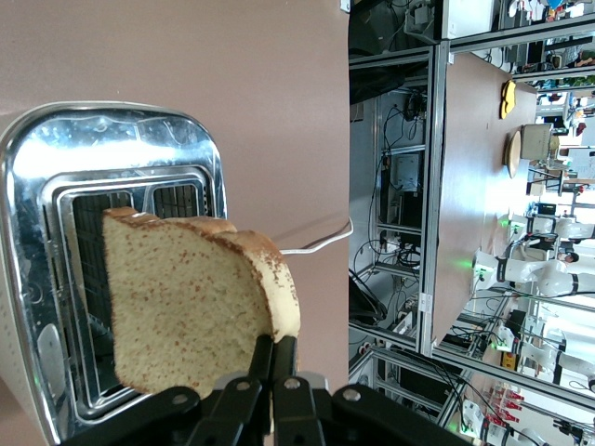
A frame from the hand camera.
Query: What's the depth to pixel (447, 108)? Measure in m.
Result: 1.270 meters
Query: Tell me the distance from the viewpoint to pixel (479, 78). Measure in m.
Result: 1.540 meters
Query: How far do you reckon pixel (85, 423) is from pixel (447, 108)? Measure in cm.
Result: 134.6 centimeters
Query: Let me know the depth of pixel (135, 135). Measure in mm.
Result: 232 millimeters
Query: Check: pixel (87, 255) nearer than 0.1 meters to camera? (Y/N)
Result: N
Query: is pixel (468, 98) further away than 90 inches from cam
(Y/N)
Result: N
